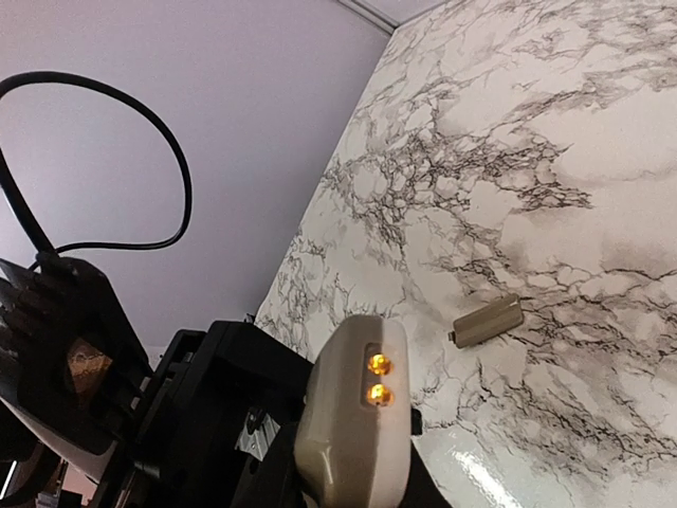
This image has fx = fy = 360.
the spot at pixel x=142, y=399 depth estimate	4.7 in
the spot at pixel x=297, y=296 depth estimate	23.0 in
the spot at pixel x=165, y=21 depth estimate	22.9 in
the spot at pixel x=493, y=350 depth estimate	9.1 in
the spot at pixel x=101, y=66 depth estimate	22.1 in
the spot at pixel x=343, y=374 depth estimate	2.7 in
